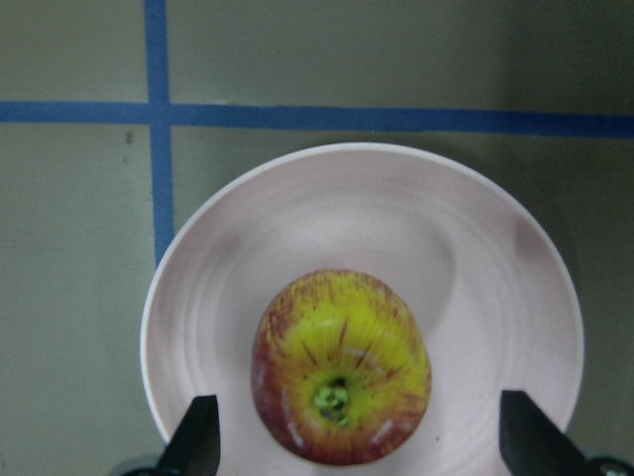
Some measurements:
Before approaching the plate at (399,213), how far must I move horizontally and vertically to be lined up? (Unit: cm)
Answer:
Right: 2.4 cm, then up: 6.4 cm
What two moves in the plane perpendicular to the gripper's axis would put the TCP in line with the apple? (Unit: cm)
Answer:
Left: 0.5 cm, then up: 1.2 cm
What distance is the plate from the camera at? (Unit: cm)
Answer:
21.1 cm
